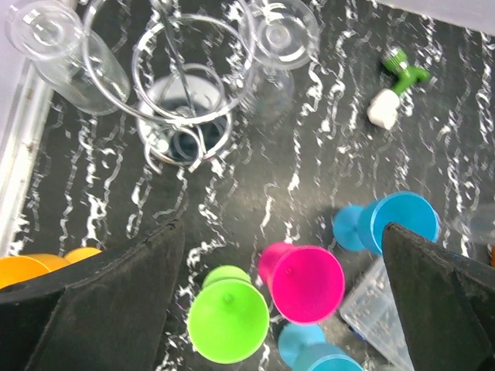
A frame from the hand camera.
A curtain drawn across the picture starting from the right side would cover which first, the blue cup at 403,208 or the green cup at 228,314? the blue cup
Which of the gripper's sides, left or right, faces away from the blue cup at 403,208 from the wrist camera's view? left
